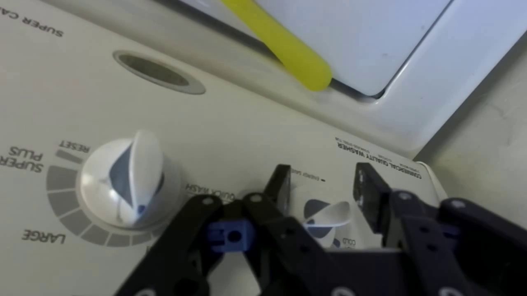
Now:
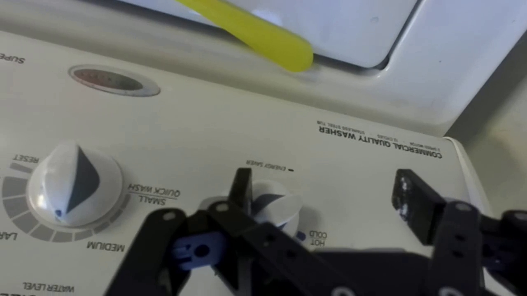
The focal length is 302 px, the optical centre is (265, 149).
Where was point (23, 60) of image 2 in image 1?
[61, 33]
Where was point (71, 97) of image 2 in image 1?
[118, 84]
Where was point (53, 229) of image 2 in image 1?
[108, 231]
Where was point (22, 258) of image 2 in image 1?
[71, 266]
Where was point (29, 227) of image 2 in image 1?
[80, 229]
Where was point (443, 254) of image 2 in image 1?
on the gripper
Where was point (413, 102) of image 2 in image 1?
[395, 130]
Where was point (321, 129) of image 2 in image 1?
[339, 145]
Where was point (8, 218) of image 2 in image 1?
[55, 217]
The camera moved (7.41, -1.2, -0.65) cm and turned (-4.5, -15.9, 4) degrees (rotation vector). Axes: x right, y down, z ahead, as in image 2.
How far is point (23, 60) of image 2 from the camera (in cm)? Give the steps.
Same point in image 1: (61, 33)
Lens distortion: small
Without the rotation = (61, 33) rotated by (4.5, 15.9, -4) degrees = (155, 33)
Disparity in x = 155 - 23 = 132 px
Pixels from centre = 155 - 265 = -110 px
Depth = (focal length × move right - pixels from centre × move ahead) / disparity = (302 × 7.41 - (-110) × (-0.65)) / 132 = (2237.82 - 71.5) / 132 = 2166.32 / 132 = 16.4 cm
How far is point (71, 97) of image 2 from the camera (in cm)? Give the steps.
Same point in image 1: (118, 84)
Lens distortion: small
Without the rotation = (118, 84) rotated by (4.5, 15.9, -4) degrees = (205, 73)
Disparity in x = 205 - 71 = 134 px
Pixels from centre = 205 - 265 = -60 px
Depth = (focal length × move right - pixels from centre × move ahead) / disparity = (302 × 7.41 - (-60) × (-0.65)) / 134 = (2237.82 - 39) / 134 = 2198.82 / 134 = 16.4 cm
